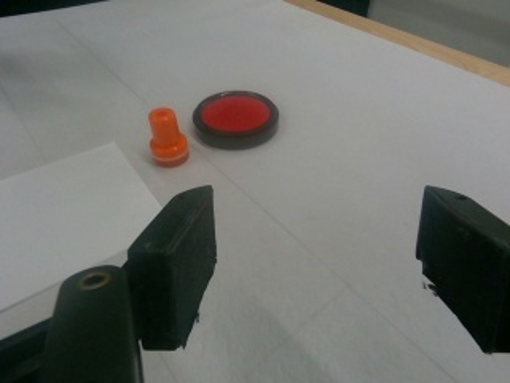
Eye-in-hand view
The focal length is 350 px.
the small orange stamp size along longest axis = 4.0 centimeters
the small orange stamp est. width = 2.2 centimeters
